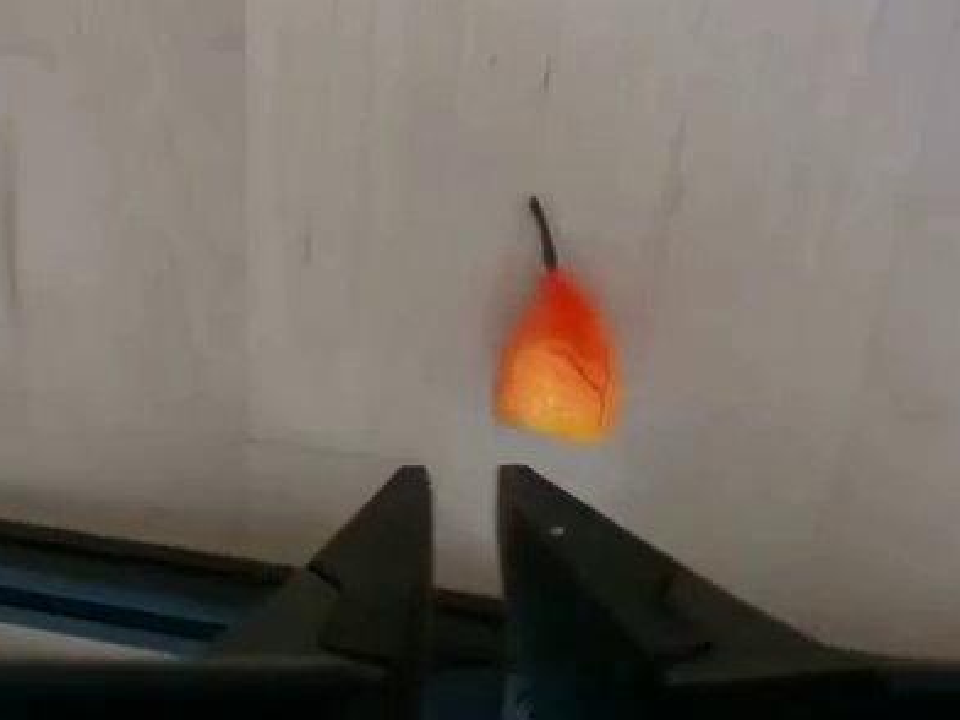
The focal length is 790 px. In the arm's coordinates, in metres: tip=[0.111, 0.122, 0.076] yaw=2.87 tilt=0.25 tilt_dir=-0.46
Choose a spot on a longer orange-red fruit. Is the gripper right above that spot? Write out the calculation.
Longer orange-red fruit: at (557, 385)
Spot straight below the gripper: (504, 361)
Gap right in the image ≈ 0.011 m
Gap up in the image ≈ -0.003 m
Image right, in the arm's axes = (cos(yaw), sin(yaw)) = (cos(2.87), sin(2.87)) = (-0.963, 0.268)
Image up, in the arm's axes = (-sin(yaw), cos(yaw)) = (-0.268, -0.963)
Move = gap right × image right + gap up × image up = 0.011 × (-0.963, 0.268) + (-0.003) × (-0.268, -0.963) = (-0.010, 0.006) m
Target = tip + move = (0.111, 0.122) + (-0.010, 0.006) = (0.101, 0.128) m
Distance to move = √((-0.010)² + 0.006²) = 0.012 m
Lined up (within 0.02 m)? 0.012 < 0.02, so yes
